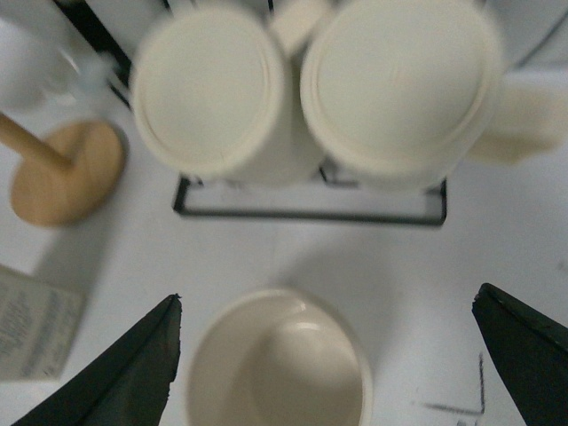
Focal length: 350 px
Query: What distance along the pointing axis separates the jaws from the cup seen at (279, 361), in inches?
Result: 3.4
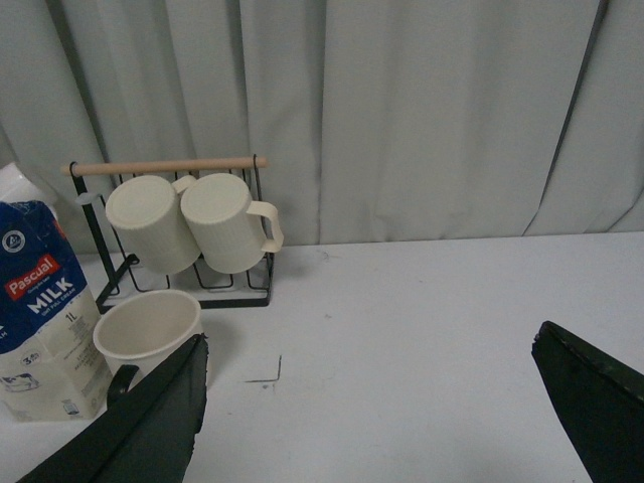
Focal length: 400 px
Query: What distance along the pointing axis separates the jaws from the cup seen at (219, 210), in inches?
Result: 11.9
